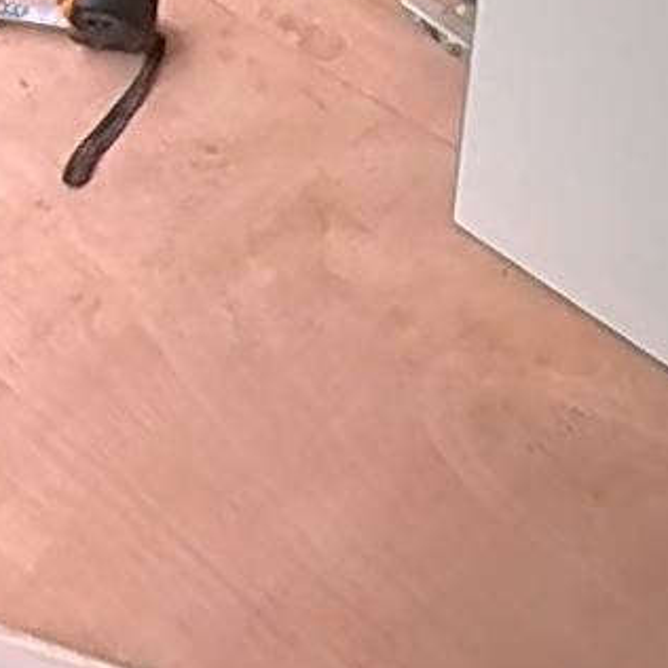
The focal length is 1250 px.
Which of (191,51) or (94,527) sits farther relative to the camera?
(191,51)

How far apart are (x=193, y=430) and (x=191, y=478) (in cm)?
2.8

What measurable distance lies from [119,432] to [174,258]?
109mm

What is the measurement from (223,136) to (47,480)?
238 millimetres

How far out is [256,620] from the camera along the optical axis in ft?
2.292

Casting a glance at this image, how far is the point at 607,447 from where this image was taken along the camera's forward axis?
694 mm

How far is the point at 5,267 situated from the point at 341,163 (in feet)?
0.718

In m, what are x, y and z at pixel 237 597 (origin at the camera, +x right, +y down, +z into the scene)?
(-0.050, 0.141, 0.703)

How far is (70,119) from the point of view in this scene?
83.1cm

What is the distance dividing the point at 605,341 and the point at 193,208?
0.268 m

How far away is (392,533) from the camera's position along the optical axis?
27.63 inches

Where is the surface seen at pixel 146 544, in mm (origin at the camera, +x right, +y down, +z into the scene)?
(-102, 115, 724)

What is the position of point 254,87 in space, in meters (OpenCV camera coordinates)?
(-0.052, -0.161, 0.813)

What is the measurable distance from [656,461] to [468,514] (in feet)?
0.351

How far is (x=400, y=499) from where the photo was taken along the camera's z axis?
706 millimetres

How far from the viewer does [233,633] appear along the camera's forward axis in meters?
0.697

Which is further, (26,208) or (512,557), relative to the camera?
(26,208)

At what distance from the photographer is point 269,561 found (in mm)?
707

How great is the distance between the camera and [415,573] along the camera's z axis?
2.275 feet

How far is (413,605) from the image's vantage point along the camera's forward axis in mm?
689

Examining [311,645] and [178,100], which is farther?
[178,100]
